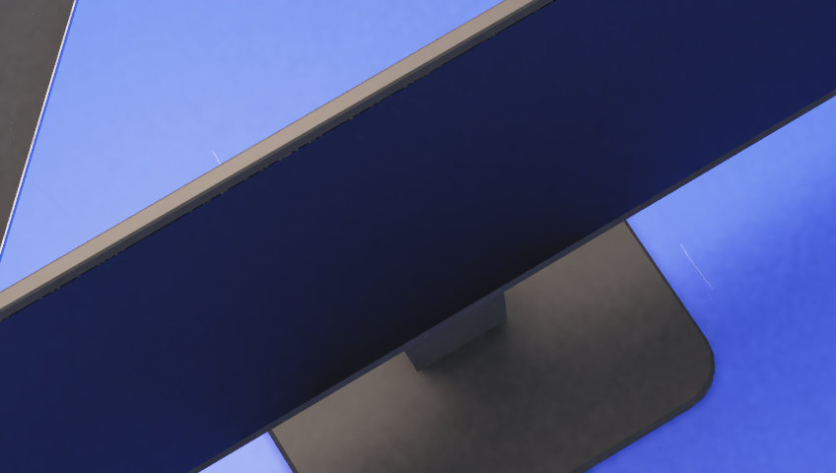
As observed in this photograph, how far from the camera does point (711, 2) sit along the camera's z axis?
4.969 feet

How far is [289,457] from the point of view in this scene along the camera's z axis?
5.724 ft

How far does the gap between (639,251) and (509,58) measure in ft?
1.149

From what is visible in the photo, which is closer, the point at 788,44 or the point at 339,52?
the point at 788,44

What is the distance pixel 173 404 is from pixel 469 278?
17.0 centimetres

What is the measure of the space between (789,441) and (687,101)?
227mm

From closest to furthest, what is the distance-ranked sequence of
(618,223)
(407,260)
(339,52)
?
(407,260) < (618,223) < (339,52)

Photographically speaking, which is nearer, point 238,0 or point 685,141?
point 685,141

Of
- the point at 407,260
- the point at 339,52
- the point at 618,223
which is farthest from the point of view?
the point at 339,52

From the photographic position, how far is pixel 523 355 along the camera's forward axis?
175.6 centimetres

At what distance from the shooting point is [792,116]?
5.610 ft

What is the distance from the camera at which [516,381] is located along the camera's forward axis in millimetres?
1751

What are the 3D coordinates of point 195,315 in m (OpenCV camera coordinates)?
(-0.099, 0.035, 1.492)

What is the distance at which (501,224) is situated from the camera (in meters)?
1.608

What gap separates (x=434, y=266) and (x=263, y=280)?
130 millimetres

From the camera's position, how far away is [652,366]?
174.9cm

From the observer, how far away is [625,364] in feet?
5.743

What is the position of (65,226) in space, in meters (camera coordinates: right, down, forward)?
(-0.190, -0.006, 1.810)

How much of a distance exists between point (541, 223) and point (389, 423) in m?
0.169

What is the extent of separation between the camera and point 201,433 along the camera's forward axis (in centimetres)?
162.4

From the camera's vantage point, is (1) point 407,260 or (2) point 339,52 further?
(2) point 339,52

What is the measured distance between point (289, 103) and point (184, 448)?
267 mm

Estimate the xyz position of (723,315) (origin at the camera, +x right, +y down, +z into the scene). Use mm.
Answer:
(160, 42, 1767)
